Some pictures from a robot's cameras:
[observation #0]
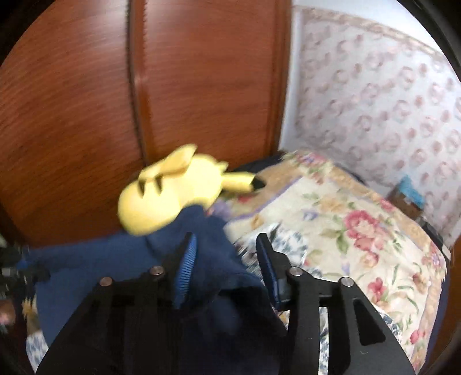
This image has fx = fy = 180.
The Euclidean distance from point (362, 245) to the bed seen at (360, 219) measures 167 millimetres.
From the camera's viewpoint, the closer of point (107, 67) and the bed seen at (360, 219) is point (107, 67).
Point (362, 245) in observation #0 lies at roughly 575 millimetres from the camera.
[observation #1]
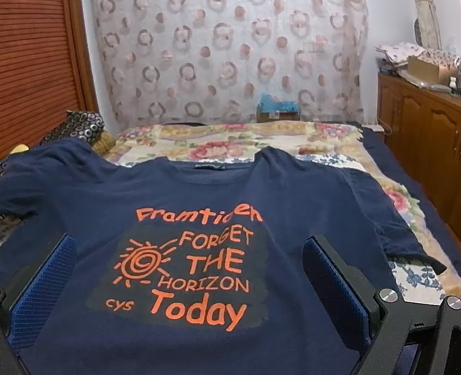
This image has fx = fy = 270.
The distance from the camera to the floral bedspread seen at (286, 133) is 1446 millimetres.
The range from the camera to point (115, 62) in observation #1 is 2083 millimetres.
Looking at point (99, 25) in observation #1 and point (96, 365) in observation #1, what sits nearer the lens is point (96, 365) in observation #1.
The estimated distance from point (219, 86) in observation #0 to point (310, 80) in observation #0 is 1380 millimetres.
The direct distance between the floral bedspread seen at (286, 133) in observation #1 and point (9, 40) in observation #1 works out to 1425 millimetres.
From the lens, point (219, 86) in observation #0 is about 636 millimetres away.
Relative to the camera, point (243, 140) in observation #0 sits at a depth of 888 millimetres.
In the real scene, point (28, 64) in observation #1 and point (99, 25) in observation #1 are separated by 1403 millimetres, point to point.
